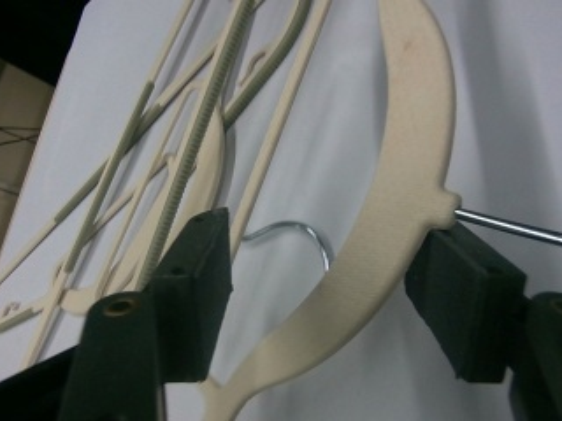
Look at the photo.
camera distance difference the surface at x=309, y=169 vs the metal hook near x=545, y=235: 0.067 m
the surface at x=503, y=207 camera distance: 0.116 m
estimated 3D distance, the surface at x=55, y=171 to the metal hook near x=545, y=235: 0.426 m
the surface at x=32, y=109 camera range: 1.542 m
